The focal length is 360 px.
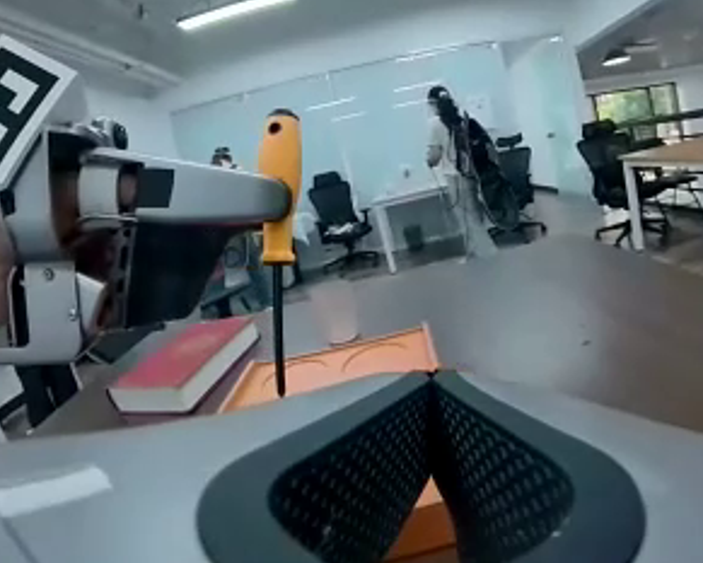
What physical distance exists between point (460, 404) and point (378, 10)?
4739 millimetres

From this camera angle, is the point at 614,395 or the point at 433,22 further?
the point at 433,22

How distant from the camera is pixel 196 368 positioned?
24.23 inches

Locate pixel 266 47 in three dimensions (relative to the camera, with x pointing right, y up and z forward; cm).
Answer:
(-115.2, 274.5, 388.8)

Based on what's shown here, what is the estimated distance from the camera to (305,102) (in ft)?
13.12

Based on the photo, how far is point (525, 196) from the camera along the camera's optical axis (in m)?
3.38

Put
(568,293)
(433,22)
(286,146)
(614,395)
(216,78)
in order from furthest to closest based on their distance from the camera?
1. (216,78)
2. (433,22)
3. (568,293)
4. (614,395)
5. (286,146)

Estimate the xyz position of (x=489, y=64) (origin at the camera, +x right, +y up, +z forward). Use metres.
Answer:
(1.568, 2.564, 3.584)

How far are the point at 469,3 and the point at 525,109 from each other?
1.62m

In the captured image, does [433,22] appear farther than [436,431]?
Yes

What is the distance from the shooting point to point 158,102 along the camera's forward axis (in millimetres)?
4299

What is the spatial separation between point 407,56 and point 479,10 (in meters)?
1.10

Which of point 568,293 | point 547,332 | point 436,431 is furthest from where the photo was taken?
point 568,293

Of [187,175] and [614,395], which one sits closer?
[187,175]

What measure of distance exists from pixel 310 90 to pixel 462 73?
184.0 centimetres

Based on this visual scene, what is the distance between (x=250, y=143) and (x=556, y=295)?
430.3cm

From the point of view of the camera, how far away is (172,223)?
0.580 ft

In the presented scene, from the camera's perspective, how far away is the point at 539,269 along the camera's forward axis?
0.71m

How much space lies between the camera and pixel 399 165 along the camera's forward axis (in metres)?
4.02

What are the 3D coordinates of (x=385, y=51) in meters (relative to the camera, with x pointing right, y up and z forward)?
(0.299, 2.650, 3.701)

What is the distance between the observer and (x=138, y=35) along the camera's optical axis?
356.7 cm

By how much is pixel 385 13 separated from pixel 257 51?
5.381 feet

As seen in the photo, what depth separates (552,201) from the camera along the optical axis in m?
4.34
